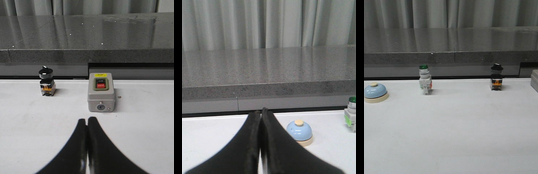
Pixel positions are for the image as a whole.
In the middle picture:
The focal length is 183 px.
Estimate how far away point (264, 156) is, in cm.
9.7
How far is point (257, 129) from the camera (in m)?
0.098
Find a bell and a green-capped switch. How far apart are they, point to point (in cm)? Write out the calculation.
Bell: pixel (299, 133), depth ≈ 40.2 cm
Green-capped switch: pixel (353, 114), depth ≈ 43.1 cm
Difference in the image plane ≈ 13.7 cm
Depth difference = 43.1 - 40.2 = 2.9 cm
Distance = √(difference in the image plane² + depth difference²) = √(13.7² + 2.9²) = 14.0 cm
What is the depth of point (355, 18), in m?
1.112
